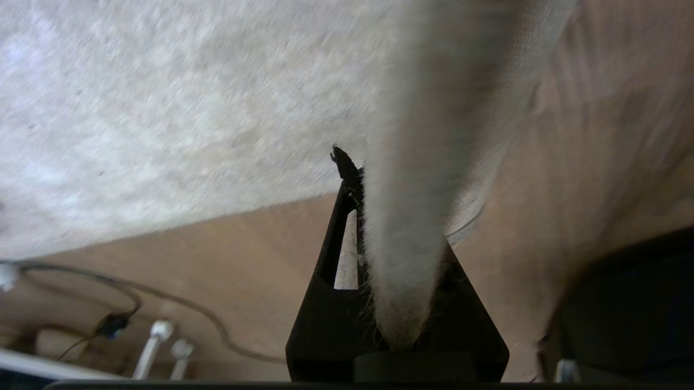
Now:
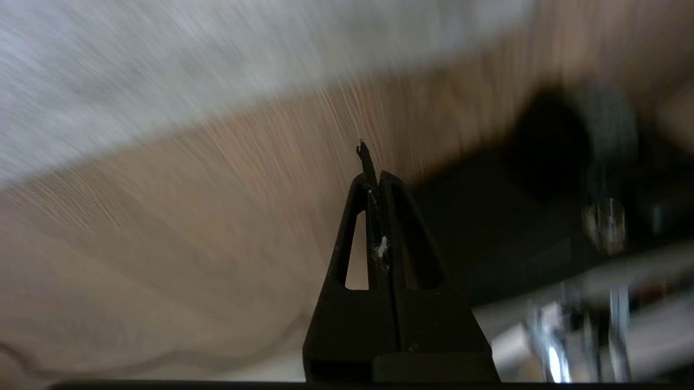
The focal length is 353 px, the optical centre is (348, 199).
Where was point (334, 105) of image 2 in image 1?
[550, 164]
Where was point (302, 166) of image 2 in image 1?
[496, 215]
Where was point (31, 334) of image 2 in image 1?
[231, 306]
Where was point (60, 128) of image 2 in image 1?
[309, 163]
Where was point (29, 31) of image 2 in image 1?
[317, 94]
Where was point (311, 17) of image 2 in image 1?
[555, 83]
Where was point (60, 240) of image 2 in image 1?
[275, 243]
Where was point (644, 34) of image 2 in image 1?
out of view
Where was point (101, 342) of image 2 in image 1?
[272, 325]
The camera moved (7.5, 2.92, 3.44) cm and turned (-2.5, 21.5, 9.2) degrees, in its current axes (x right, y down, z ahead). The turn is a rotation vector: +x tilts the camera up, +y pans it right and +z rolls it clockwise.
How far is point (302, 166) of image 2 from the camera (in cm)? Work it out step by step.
Match in image 1: (496, 215)
Lens distortion: small
With the camera's turn undone = (496, 215) rotated by (2.5, -21.5, -9.2) degrees = (356, 187)
Shift in x = 356 - 302 = 54 px
Pixels from centre = 356 - 348 = 8 px
Depth = (focal length · move right - pixels from centre · move ahead) / shift = (353 · 7.5 - 8 · 3.44) / 54 = (2647.5 - 27.52) / 54 = 2619.98 / 54 = 48.5 cm
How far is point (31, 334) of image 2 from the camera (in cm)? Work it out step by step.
Match in image 1: (231, 306)
Lens distortion: too large to triangulate
Depth by eye ≈ 64.6 cm
